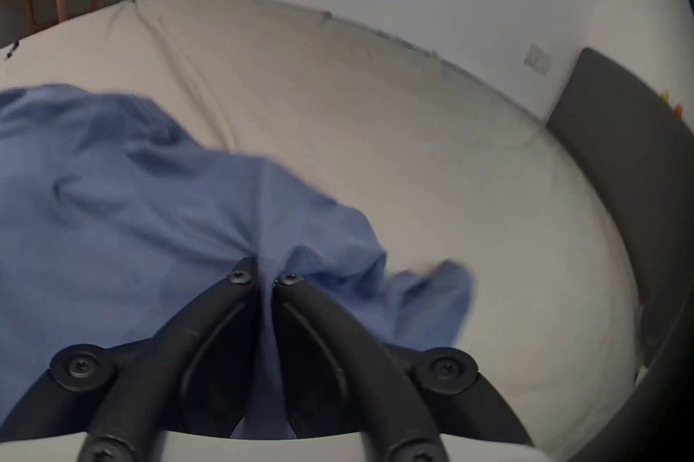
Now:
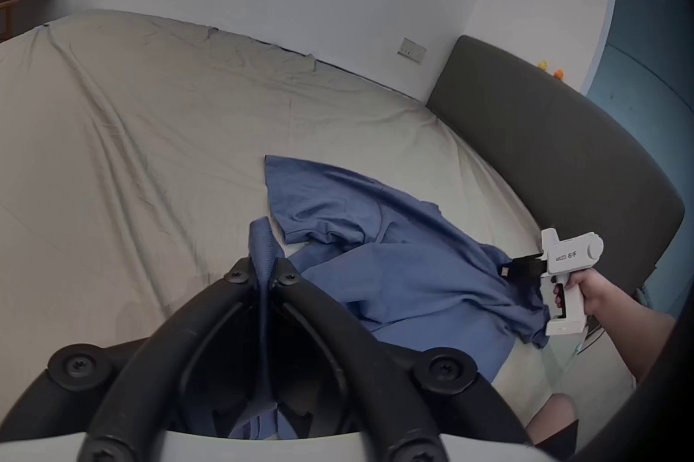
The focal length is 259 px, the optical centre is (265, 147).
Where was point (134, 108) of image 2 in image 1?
[248, 101]
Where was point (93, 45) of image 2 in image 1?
[189, 21]
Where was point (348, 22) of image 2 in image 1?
[474, 19]
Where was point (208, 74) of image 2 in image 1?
[336, 65]
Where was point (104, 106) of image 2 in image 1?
[204, 95]
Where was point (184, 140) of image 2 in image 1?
[328, 160]
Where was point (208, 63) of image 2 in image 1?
[332, 51]
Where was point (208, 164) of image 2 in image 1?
[367, 206]
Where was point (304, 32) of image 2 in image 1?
[427, 26]
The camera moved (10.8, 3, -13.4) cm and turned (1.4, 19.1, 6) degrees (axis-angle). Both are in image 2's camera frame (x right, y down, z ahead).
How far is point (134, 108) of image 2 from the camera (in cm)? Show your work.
In image 1: (248, 101)
Lens distortion: too large to triangulate
Depth: about 44.5 cm
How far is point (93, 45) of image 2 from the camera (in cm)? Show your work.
In image 1: (189, 21)
Lens distortion: too large to triangulate
Depth: about 63.7 cm
